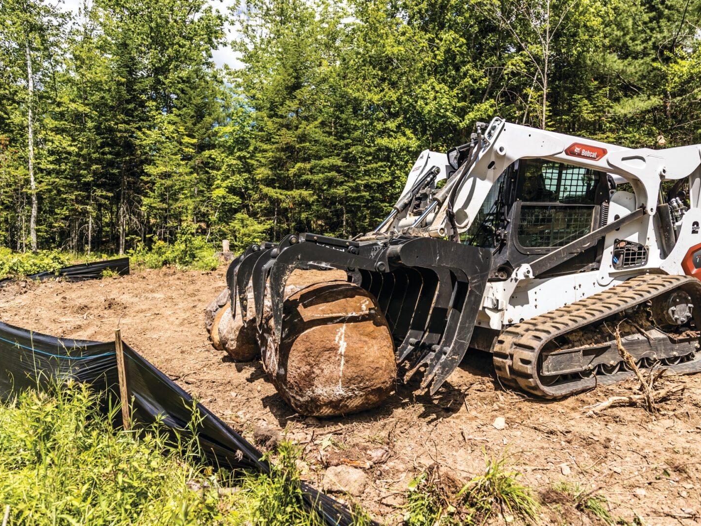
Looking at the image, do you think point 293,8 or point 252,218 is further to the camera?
point 293,8

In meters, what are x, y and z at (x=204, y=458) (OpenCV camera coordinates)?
(-1.10, 1.47, 3.39)

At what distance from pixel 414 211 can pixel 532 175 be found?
1.34 metres

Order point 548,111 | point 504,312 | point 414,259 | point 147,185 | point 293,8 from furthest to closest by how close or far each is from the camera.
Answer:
point 293,8, point 147,185, point 548,111, point 504,312, point 414,259

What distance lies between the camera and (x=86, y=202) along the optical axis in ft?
73.2

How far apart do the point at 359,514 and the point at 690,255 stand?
215 inches

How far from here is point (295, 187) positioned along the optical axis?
20271 mm

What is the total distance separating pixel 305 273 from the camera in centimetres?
961

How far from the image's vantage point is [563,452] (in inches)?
138

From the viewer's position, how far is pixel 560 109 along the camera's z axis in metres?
18.7

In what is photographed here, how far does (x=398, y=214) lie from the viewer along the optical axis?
18.0ft

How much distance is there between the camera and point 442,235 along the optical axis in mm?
4383

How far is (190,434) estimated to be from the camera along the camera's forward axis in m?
3.43

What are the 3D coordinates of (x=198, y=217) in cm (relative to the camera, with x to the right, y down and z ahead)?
(-759, -225, 2244)

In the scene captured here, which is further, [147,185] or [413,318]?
[147,185]

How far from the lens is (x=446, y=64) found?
1865 centimetres

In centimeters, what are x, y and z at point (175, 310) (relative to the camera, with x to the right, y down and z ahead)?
(-342, 93, 879)

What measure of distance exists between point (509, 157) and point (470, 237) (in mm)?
1035

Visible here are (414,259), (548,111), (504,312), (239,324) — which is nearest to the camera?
(414,259)

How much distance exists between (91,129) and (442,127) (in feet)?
53.5

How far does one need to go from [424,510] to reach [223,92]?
1051 inches

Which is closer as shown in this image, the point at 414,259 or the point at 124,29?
the point at 414,259

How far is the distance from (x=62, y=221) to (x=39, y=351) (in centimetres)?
2419
